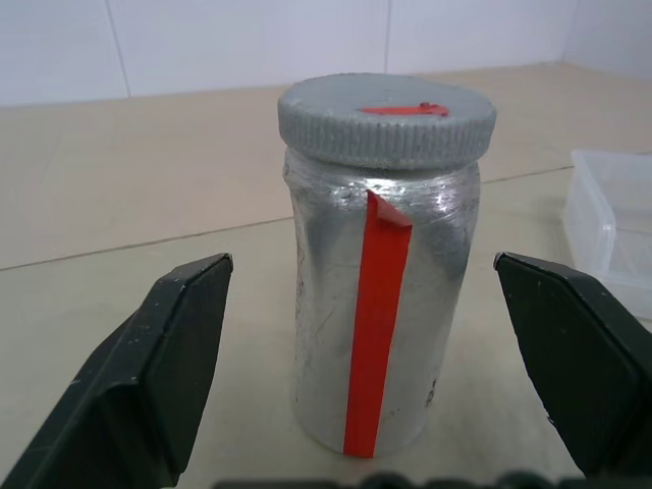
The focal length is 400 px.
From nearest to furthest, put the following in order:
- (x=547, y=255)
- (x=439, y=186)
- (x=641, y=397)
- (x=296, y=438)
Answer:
(x=641, y=397) → (x=439, y=186) → (x=296, y=438) → (x=547, y=255)

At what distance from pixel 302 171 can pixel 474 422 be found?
0.103m

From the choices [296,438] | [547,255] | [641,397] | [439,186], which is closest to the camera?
[641,397]

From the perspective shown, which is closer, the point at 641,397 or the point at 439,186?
the point at 641,397

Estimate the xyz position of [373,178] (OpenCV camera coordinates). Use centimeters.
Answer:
(0.9, -1.3, 7.8)

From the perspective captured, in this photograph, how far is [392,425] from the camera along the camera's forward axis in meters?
0.118

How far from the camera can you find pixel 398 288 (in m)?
0.090

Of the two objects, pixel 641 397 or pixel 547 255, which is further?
pixel 547 255

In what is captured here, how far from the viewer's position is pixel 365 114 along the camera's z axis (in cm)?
7.5

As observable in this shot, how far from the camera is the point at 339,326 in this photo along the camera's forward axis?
0.099 m

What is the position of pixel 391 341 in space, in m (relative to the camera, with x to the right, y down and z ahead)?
(0.016, 0.023, 0.099)

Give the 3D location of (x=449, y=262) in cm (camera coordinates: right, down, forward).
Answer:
(2.8, 0.4, 9.1)

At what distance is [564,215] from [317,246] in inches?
8.88

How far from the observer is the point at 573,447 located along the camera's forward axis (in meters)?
0.073

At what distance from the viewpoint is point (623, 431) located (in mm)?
61

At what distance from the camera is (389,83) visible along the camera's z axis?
93 mm

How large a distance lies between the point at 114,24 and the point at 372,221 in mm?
589

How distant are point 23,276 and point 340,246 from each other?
0.653 feet

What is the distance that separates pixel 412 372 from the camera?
10.7cm

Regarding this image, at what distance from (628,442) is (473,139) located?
2.21 inches

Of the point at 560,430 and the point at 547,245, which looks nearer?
the point at 560,430

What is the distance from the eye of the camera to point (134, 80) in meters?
0.552
